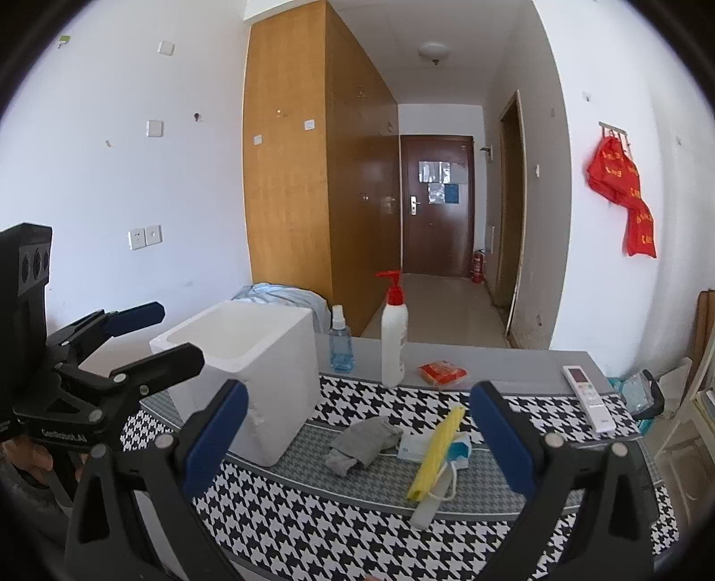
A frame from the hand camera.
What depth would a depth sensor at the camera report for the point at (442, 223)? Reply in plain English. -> That's 3.64 meters.
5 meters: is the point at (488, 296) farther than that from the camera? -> No.
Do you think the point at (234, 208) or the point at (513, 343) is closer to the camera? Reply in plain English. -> The point at (234, 208), I think.
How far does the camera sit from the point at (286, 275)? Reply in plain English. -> Close to 1.68 meters.
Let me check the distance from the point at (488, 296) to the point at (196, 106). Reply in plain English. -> Looks like 3.33 meters.
